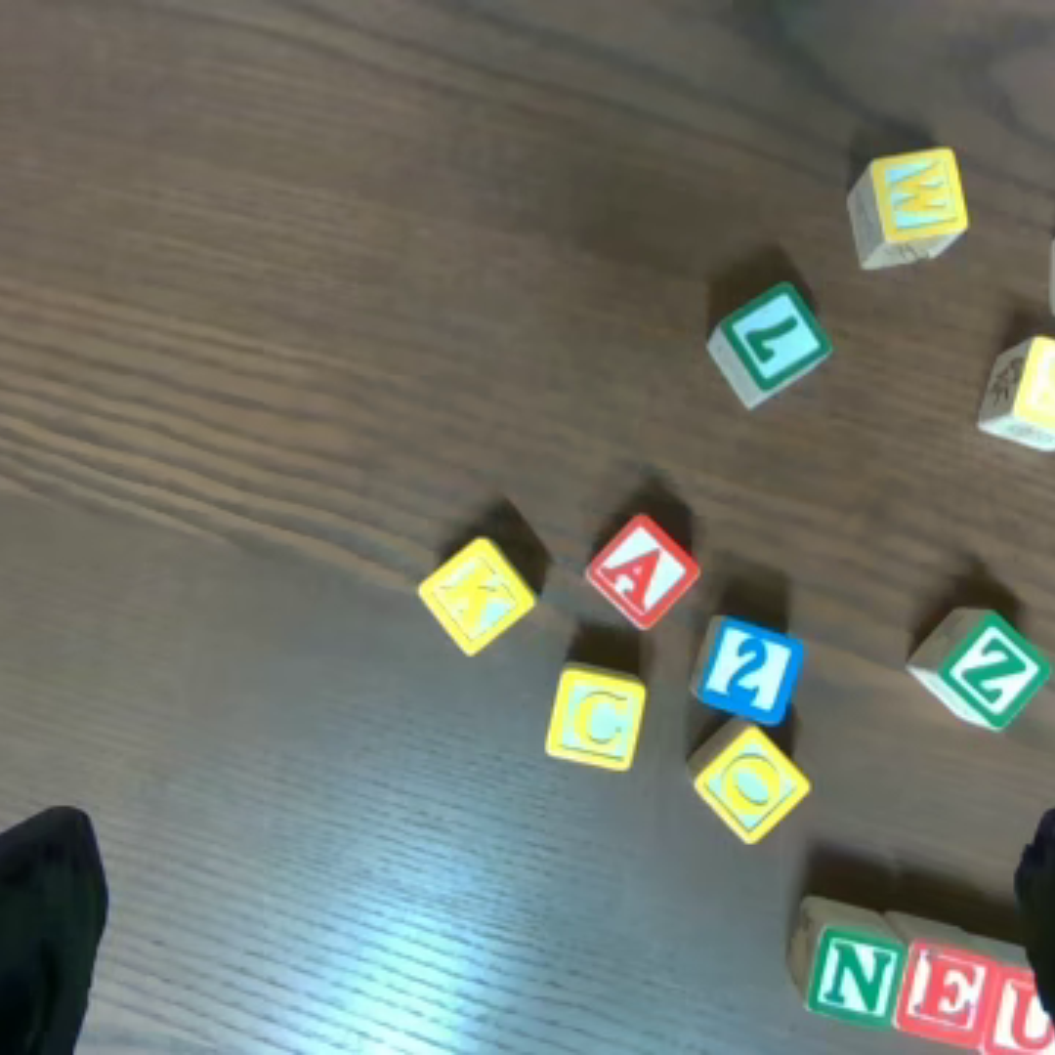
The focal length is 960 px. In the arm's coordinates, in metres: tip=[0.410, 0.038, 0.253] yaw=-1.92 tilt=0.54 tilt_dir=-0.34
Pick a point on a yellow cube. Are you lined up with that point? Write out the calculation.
Yellow cube: pixel (476, 596)
Going straight down, the gripper lands at: (551, 679)
Offset right in the image ≈ -0.026 m
Offset up in the image ≈ 0.030 m
Image right, in the arm's axes = (cos(yaw), sin(yaw)) = (cos(-1.92), sin(-1.92)) = (-0.342, -0.940)
Image up, in the arm's axes = (-sin(yaw), cos(yaw)) = (0.940, -0.342)
Move = offset right × image right + offset up × image up = -0.026 × (-0.342, -0.940) + 0.030 × (0.940, -0.342) = (0.037, 0.014) m
New position = tip + move = (0.410, 0.038) + (0.037, 0.014) = (0.447, 0.052) m
Distance to move = √(0.037² + 0.014²) = 0.040 m
Lined up (within 0.02 m)? 0.040 ≥ 0.02, so no
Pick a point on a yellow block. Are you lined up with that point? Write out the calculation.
Yellow block: pixel (593, 731)
Going straight down, the gripper lands at: (551, 679)
Offset right in the image ≈ 0.015 m
Offset up in the image ≈ -0.015 m
Image right, in the arm's axes = (cos(yaw), sin(yaw)) = (cos(-1.92), sin(-1.92)) = (-0.342, -0.940)
Image up, in the arm's axes = (-sin(yaw), cos(yaw)) = (0.940, -0.342)
Move = offset right × image right + offset up × image up = 0.015 × (-0.342, -0.940) + (-0.015) × (0.940, -0.342) = (-0.019, -0.009) m
New position = tip + move = (0.410, 0.038) + (-0.019, -0.009) = (0.391, 0.029) m
Distance to move = √((-0.019)² + (-0.009)²) = 0.021 m
Lined up (within 0.02 m)? 0.021 ≥ 0.02, so no
